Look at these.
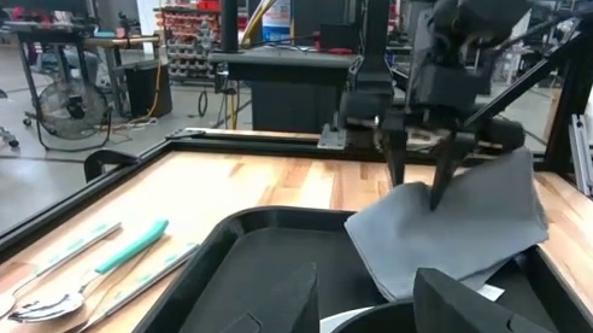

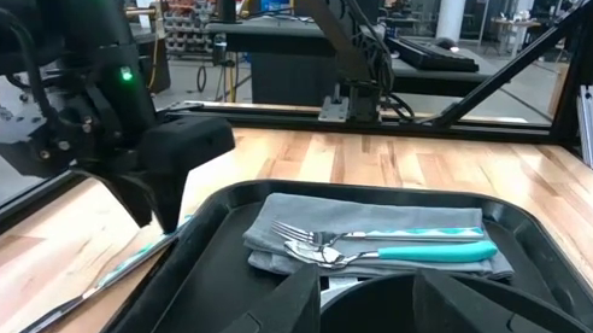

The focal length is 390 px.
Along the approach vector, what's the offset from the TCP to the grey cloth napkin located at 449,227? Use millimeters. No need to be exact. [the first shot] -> Approximately 280 millimeters
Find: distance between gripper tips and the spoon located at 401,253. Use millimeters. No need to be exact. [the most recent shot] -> Approximately 252 millimeters
